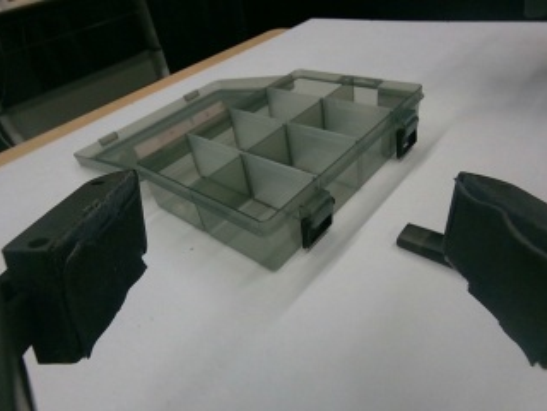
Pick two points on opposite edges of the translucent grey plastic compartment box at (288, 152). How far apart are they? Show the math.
Actual span ≈ 22.0 cm
Edges: (172, 212), (419, 86)
Span in the image = √((419 - 172)² + (212 - 86)²) = 277 px
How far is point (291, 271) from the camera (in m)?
0.220
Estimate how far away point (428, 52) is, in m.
0.479
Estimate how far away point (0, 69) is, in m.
1.491
